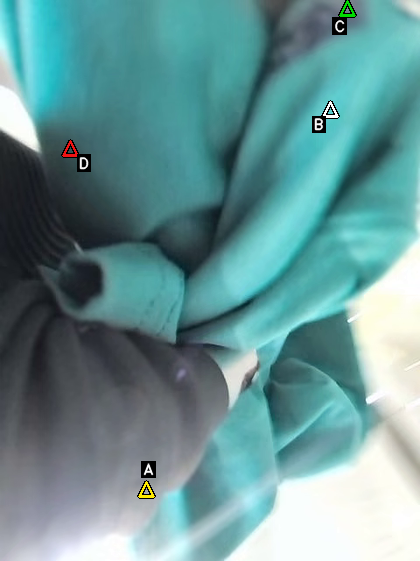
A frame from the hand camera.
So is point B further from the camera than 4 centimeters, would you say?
Yes
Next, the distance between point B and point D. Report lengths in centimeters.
8.6 centimeters
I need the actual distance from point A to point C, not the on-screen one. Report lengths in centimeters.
16.3 centimeters
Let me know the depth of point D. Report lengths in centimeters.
8.7 centimeters
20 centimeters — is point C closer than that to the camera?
Yes
